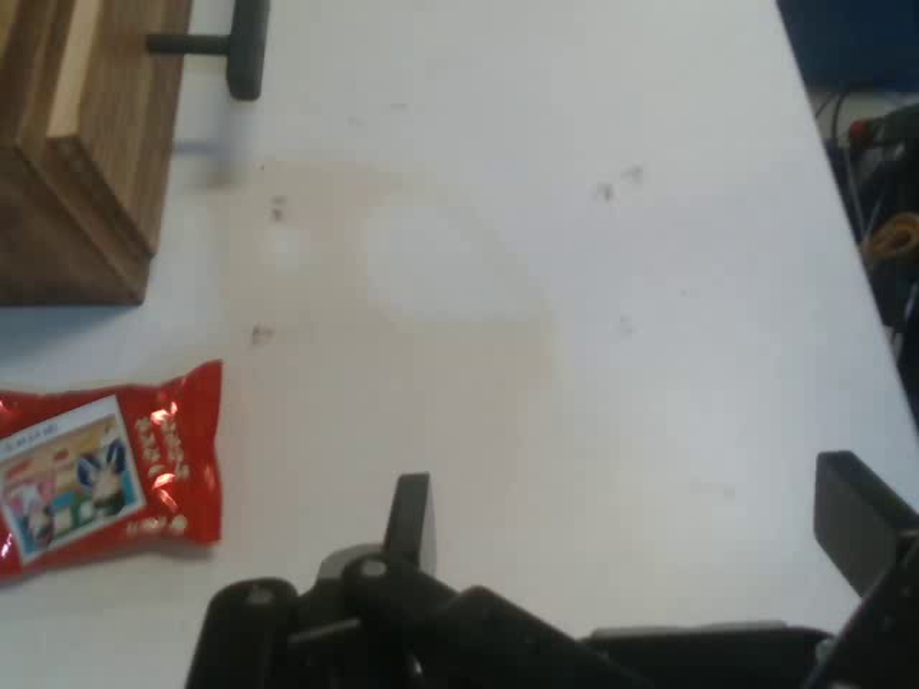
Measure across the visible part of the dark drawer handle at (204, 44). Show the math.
Real size ≈ 5.7 cm
Endpoints: (147, 39), (265, 51)
Size in pixels = √((265 − 147)² + (51 − 39)²) = 119 px
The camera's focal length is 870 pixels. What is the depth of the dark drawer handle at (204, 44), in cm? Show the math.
Depth = focal length × real size ÷ size in pixels = 870 × 5.7 ÷ 119 = 41.7 cm
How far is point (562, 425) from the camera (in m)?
0.422
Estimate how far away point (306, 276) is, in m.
0.448
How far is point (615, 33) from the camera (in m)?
0.516
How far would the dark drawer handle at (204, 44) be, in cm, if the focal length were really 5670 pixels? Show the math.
Depth = focal length × real size ÷ size in pixels = 5670 × 5.7 ÷ 119 = 271.6 cm
